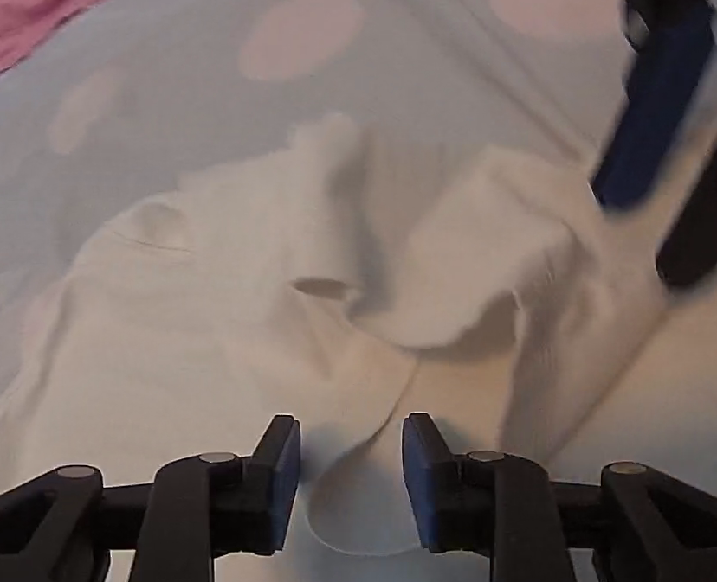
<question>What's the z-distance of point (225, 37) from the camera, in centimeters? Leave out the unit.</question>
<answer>33.4</answer>
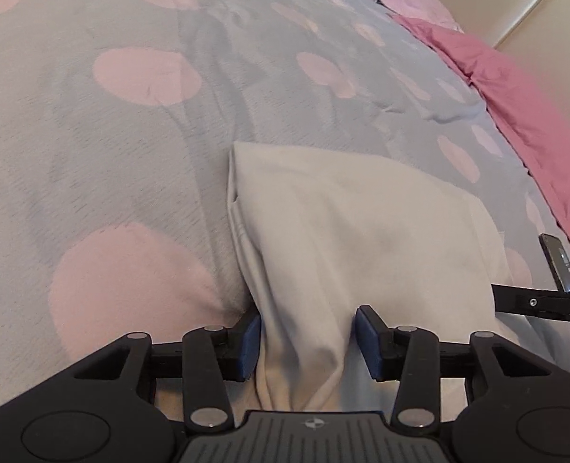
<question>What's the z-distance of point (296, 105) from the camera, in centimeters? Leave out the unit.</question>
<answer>25.6</answer>
